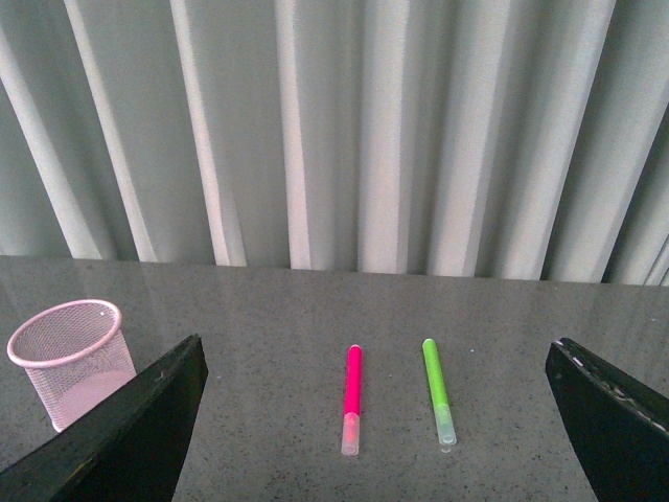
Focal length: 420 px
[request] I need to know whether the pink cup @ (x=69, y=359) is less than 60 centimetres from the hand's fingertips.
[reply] Yes.
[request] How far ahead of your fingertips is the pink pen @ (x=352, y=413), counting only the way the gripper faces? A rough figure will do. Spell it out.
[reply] Twenty centimetres.
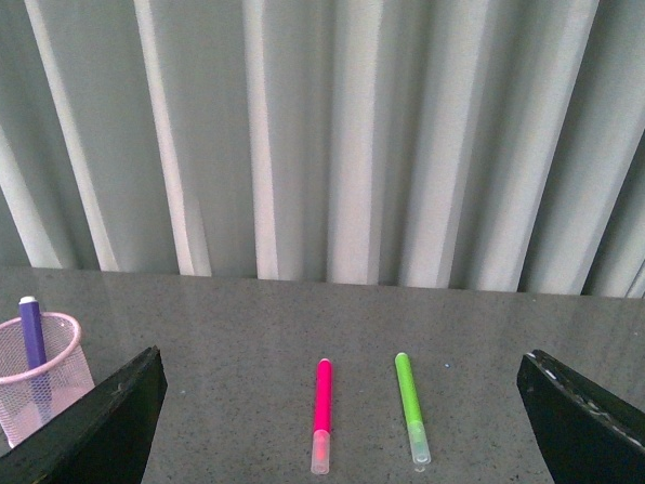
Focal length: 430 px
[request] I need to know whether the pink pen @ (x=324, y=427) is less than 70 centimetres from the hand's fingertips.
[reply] Yes.
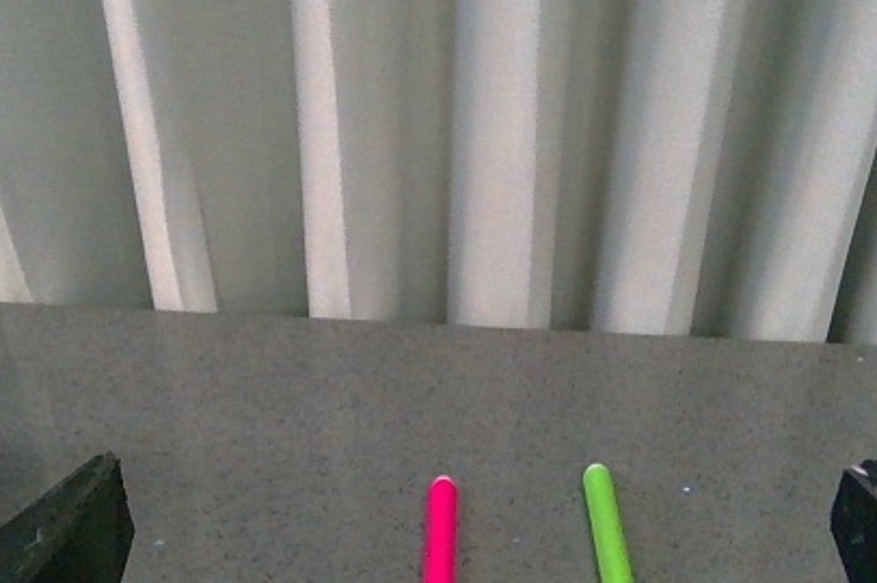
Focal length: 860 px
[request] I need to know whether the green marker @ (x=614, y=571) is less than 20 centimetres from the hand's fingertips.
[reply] No.
